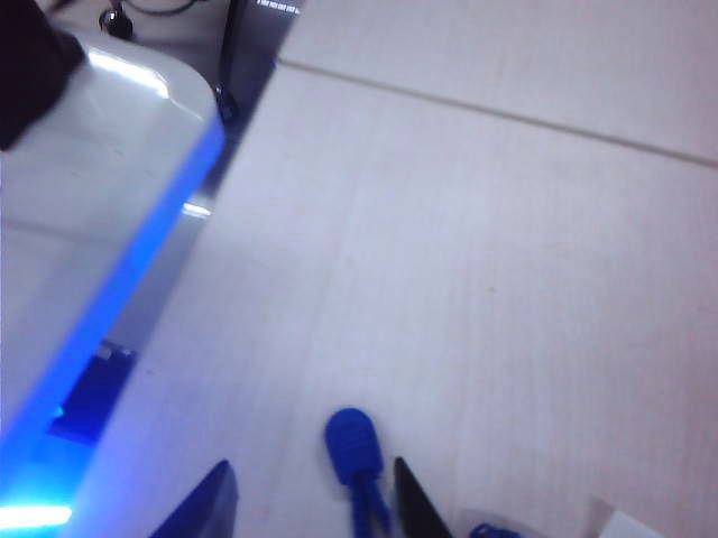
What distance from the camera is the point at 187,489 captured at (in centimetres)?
15.0

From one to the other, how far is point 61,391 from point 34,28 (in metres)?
0.129

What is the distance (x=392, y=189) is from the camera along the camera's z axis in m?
0.194

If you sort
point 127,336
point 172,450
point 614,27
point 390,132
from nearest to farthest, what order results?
1. point 172,450
2. point 127,336
3. point 390,132
4. point 614,27

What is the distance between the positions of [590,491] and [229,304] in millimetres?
127

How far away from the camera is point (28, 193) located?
0.186m

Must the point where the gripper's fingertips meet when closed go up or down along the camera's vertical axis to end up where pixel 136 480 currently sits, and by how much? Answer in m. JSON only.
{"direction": "down", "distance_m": 0.025}

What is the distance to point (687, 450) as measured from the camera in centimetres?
15.8

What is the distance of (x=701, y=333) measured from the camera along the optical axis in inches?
6.85

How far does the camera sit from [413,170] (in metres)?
0.198

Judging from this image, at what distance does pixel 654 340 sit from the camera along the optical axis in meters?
0.172

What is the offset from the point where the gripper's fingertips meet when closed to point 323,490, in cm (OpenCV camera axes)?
(-0.3, 2.8, 5.5)

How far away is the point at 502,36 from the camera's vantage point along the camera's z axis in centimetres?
22.9

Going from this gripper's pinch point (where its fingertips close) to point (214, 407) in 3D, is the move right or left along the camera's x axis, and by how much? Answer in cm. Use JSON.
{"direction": "left", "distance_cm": 3.8}

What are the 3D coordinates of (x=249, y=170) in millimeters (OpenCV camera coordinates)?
(-44, -37, 196)

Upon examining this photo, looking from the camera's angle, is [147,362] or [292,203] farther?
[292,203]

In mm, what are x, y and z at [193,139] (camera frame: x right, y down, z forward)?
(-69, -51, 204)

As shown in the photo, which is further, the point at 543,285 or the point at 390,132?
the point at 390,132

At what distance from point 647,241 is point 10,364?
22.1 cm

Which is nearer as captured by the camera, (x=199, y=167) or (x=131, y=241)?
(x=131, y=241)

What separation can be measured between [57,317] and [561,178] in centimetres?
18.8

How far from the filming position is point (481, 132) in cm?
20.7

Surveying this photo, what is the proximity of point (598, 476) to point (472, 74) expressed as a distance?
0.530 feet

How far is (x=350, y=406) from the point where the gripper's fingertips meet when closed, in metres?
0.065

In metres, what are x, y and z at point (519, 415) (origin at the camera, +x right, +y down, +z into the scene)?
(0.049, 0.047, 0.161)

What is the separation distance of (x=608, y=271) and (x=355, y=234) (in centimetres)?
9.1

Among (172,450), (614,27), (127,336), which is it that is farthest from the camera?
(614,27)
